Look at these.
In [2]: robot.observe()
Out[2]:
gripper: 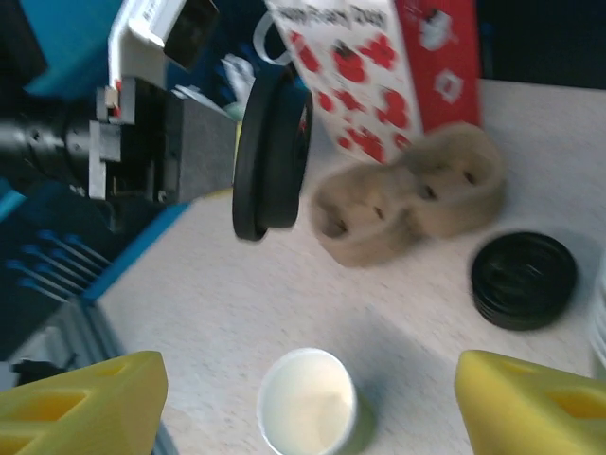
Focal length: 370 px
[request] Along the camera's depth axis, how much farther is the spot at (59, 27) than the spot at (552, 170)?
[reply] The spot at (59, 27) sits deeper in the scene than the spot at (552, 170), by 12.6 cm.
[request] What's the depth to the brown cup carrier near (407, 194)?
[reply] The range from the camera to the brown cup carrier near (407, 194) is 40.4 cm.
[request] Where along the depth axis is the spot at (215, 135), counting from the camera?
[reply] The depth at the spot at (215, 135) is 20.2 cm.
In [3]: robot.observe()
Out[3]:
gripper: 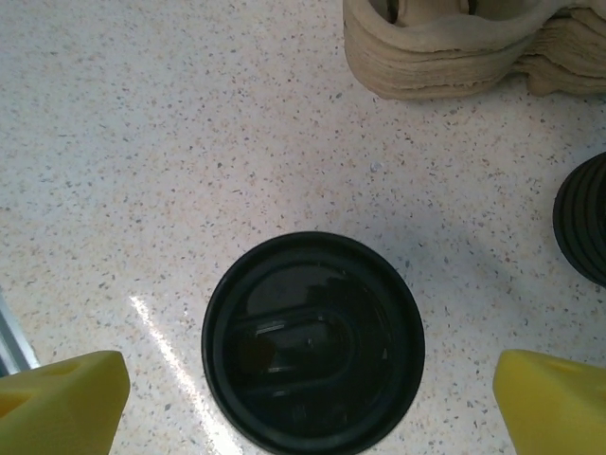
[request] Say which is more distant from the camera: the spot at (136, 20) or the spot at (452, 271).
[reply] Of the spot at (136, 20) and the spot at (452, 271), the camera is farther from the spot at (136, 20).
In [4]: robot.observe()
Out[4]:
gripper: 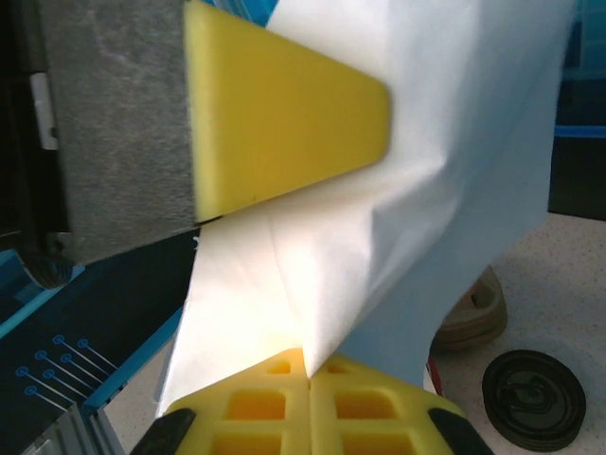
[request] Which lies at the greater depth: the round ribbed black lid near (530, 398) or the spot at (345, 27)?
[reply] Of the round ribbed black lid near (530, 398) and the spot at (345, 27), the one farther from the camera is the round ribbed black lid near (530, 398).
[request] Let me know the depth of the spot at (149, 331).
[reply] Along the camera's viewing axis, the spot at (149, 331) is 79.8 cm out.
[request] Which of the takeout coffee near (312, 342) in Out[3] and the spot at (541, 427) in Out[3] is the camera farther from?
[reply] When the takeout coffee near (312, 342) in Out[3] and the spot at (541, 427) in Out[3] are compared by camera distance, the farther is the takeout coffee near (312, 342) in Out[3].
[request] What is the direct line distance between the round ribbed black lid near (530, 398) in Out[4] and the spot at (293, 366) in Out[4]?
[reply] The segment joining the round ribbed black lid near (530, 398) in Out[4] and the spot at (293, 366) in Out[4] has a length of 41.4 cm.
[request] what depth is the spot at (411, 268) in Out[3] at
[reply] The distance between the lens and the spot at (411, 268) in Out[3] is 25.5 cm.
